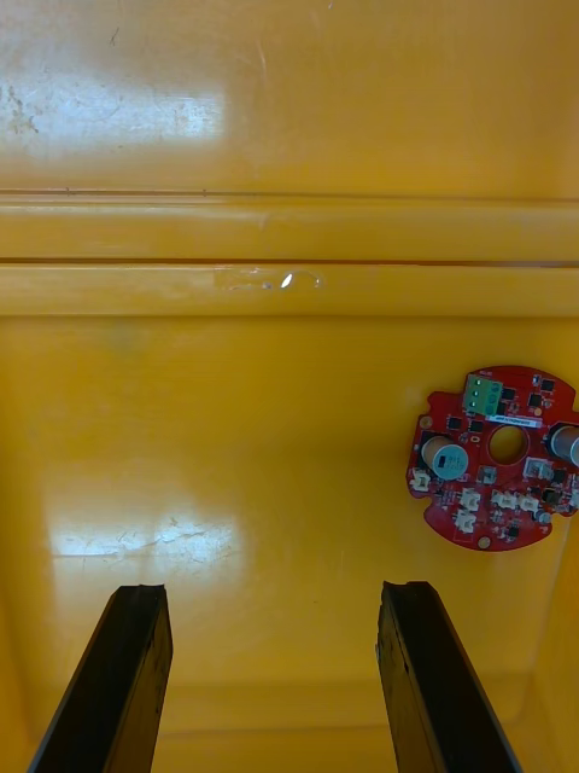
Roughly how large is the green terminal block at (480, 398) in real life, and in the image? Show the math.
Real size: about 1.6 cm
Edge pixels: (477, 413), (486, 379)
Size in pixels = sqrt((486 - 477)^2 + (413 - 379)^2) = 35 px
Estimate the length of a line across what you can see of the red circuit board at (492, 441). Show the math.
Real size: about 9.1 cm
Edge pixels: (492, 367), (492, 551)
Size in pixels = 551 - 367 = 184 px
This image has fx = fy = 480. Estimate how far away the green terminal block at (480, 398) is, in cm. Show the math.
Distance from the camera = focal length * real size / size in pixels = 480 * 1.6 / 35 = 21.9 cm
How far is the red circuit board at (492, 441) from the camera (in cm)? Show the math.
Distance from the camera = focal length * real size / size in pixels = 480 * 9.1 / 184 = 23.7 cm
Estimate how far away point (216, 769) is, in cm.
28.0
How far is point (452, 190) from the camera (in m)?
0.194
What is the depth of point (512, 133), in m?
0.188
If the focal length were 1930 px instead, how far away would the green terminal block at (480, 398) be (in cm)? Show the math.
Distance from the camera = focal length * real size / size in pixels = 1930 * 1.6 / 35 = 88.2 cm
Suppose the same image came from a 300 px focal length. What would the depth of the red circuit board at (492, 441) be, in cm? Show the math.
Distance from the camera = focal length * real size / size in pixels = 300 * 9.1 / 184 = 14.8 cm
